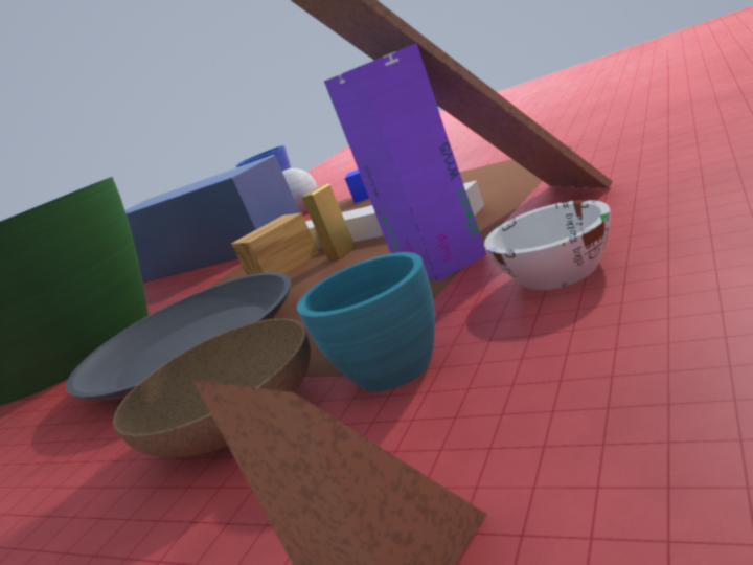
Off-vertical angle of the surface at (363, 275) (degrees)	2
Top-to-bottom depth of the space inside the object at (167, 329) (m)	0.015
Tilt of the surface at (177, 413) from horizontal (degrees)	33
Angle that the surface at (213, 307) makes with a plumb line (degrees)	64
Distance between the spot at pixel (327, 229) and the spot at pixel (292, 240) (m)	0.050
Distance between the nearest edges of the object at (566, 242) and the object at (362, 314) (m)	0.043
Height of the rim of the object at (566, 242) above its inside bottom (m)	0.023
